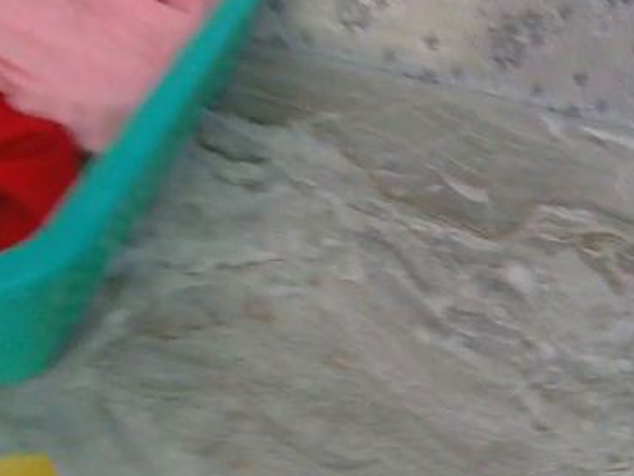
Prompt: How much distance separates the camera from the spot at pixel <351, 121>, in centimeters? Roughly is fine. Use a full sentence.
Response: The spot at pixel <351, 121> sits 43 centimeters from the camera.

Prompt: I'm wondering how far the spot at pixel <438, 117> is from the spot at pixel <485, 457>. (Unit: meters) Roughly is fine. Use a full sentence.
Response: The distance of the spot at pixel <485, 457> from the spot at pixel <438, 117> is about 0.24 meters.

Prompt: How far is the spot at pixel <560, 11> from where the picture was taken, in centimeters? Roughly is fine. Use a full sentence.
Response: The range from the camera to the spot at pixel <560, 11> is 46 centimeters.

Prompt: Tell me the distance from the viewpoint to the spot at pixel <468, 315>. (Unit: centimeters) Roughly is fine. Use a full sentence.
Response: The spot at pixel <468, 315> sits 33 centimeters from the camera.

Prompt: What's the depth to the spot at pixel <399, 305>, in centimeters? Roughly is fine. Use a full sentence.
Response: The spot at pixel <399, 305> has a depth from the camera of 33 centimeters.

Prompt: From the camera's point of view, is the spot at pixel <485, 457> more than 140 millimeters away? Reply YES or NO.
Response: YES

